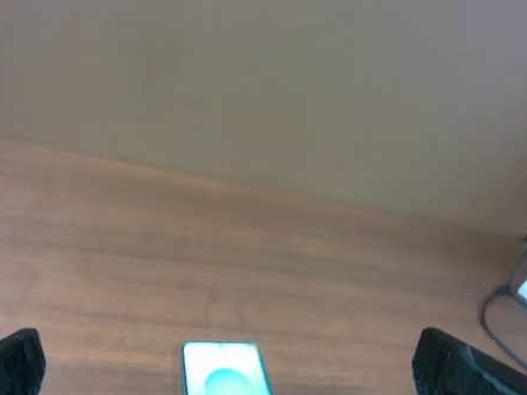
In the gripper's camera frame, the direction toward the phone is down.
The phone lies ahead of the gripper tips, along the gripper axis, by 5.4in.
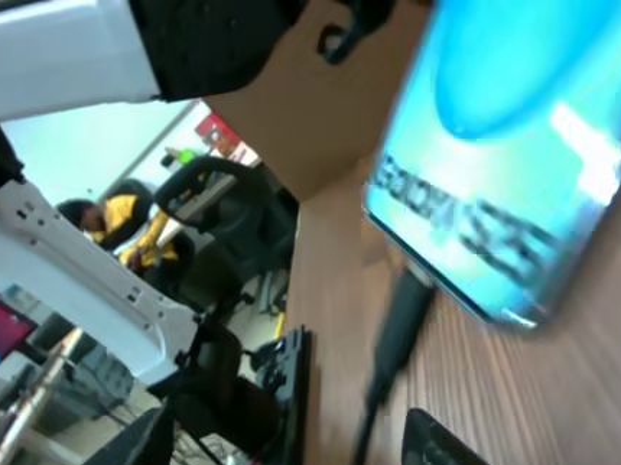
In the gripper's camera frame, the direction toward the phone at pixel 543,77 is up.
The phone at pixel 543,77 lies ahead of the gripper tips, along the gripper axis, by 0.3in.
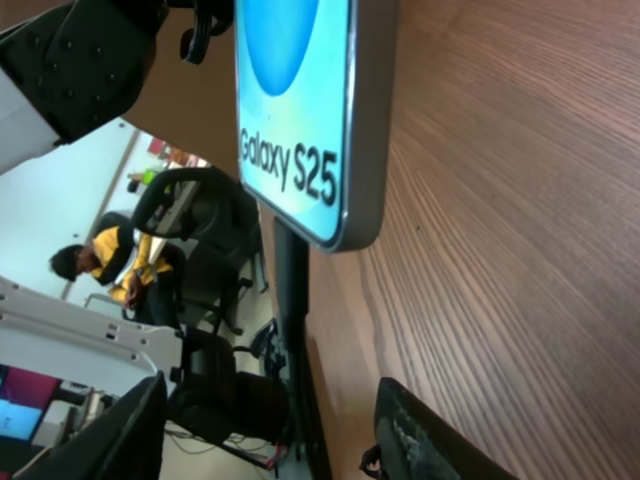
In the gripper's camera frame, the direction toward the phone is up.
